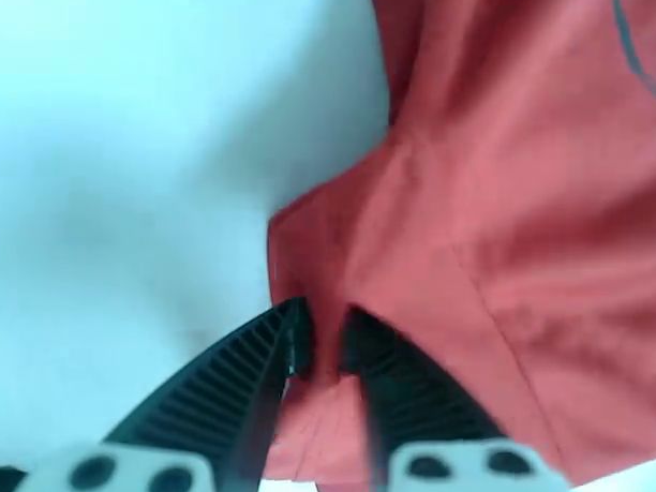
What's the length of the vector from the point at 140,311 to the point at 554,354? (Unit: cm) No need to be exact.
14 cm
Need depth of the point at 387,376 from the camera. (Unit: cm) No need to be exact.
10 cm
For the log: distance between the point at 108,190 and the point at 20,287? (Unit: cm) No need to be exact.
4 cm
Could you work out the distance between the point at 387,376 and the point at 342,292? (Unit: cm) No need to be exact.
3 cm
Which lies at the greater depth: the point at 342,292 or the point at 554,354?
the point at 554,354
